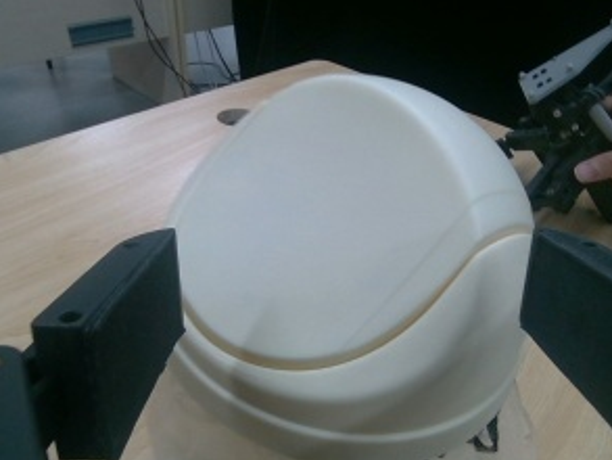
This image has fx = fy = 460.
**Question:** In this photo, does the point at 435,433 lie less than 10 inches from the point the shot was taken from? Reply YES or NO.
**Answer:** YES

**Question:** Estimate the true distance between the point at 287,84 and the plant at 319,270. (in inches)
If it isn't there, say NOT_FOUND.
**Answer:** NOT_FOUND

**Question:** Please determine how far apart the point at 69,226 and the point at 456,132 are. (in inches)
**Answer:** 13.6 inches

